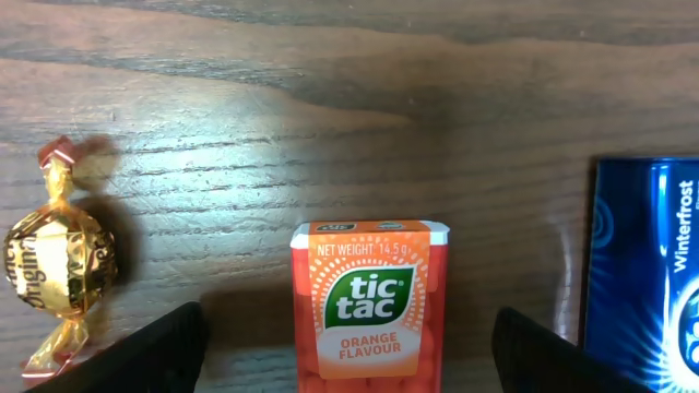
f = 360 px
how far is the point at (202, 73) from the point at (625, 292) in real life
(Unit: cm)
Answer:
12.5cm
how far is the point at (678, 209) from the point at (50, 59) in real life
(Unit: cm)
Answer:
15.9cm
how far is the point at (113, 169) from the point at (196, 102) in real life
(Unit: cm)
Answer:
2.9cm
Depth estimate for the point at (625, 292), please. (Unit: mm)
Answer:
92mm
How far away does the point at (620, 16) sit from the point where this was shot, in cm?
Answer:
10.1cm
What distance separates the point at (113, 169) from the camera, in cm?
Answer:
9.4cm
